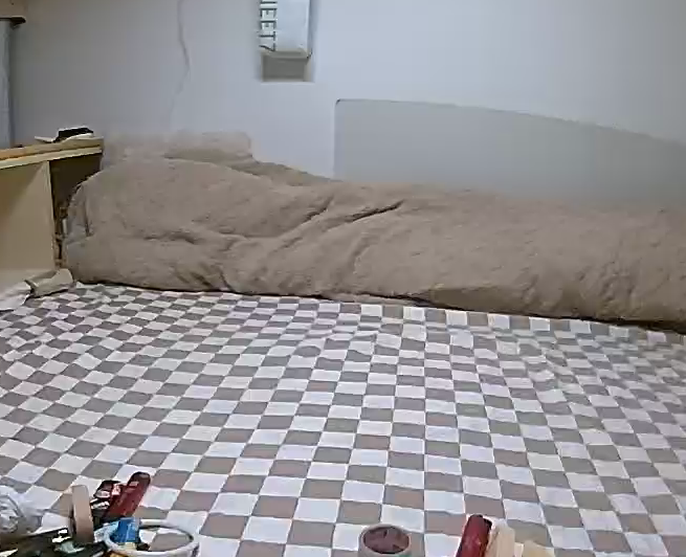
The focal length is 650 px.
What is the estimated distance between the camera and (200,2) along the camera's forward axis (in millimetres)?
1516

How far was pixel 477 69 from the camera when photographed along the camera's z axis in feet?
4.817

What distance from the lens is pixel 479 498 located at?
0.591 metres

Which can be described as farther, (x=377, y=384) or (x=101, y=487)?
(x=377, y=384)

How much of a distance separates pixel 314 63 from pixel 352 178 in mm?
301

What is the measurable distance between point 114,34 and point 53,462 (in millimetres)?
1295

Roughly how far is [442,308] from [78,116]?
108.9 centimetres

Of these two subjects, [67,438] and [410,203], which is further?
[410,203]

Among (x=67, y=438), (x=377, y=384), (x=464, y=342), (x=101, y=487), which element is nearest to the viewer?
(x=101, y=487)

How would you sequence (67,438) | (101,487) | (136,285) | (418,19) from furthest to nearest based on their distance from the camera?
(418,19), (136,285), (67,438), (101,487)

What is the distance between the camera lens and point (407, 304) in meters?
1.265

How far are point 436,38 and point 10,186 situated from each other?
101.8cm

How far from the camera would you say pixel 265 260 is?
51.29 inches

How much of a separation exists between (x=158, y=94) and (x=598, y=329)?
1.171m

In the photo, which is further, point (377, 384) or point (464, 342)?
point (464, 342)

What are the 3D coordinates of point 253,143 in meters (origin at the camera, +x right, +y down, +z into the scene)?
(-0.211, -0.341, 1.578)

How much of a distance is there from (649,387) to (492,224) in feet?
1.673

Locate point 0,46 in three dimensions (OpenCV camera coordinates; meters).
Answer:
(-0.873, -0.690, 1.502)

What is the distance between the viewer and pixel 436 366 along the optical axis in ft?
3.104

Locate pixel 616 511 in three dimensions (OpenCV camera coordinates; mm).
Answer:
(277, 214, 572)

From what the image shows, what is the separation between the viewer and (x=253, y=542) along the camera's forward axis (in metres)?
0.509

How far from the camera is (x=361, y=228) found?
52.53 inches

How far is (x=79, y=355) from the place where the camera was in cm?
93.2
